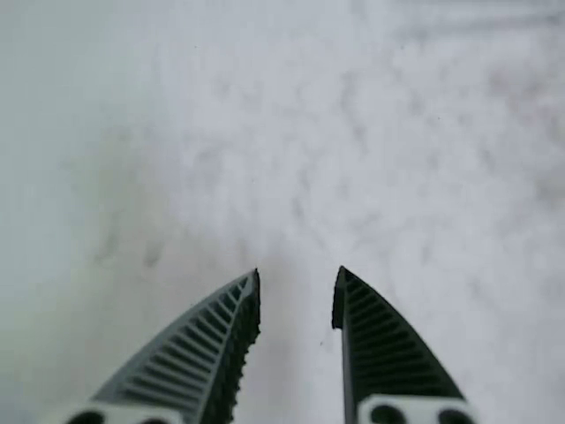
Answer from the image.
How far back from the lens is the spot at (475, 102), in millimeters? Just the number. 142
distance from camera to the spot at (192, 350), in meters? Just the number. 0.09
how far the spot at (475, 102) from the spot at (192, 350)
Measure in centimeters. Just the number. 12
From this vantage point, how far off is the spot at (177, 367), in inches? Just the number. 3
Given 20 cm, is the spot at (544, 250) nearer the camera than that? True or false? True
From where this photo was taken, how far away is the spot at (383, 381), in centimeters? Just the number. 9
